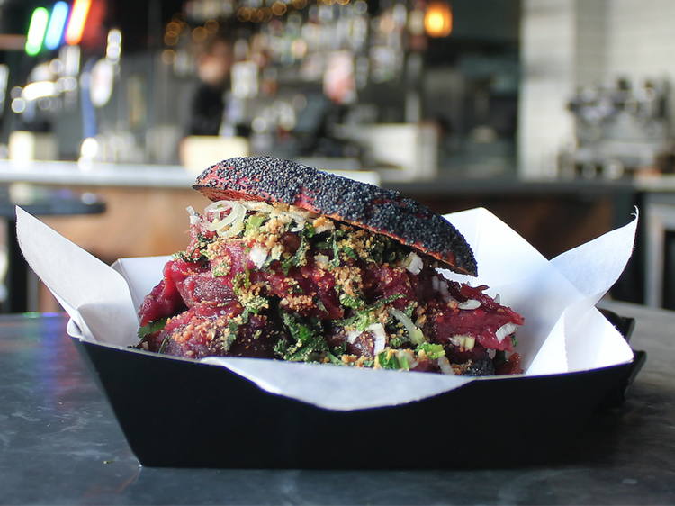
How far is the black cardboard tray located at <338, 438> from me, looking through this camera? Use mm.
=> 313 millimetres
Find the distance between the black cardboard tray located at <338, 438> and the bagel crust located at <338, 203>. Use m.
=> 0.085 metres
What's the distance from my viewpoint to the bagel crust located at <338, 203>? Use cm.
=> 35.9 centimetres
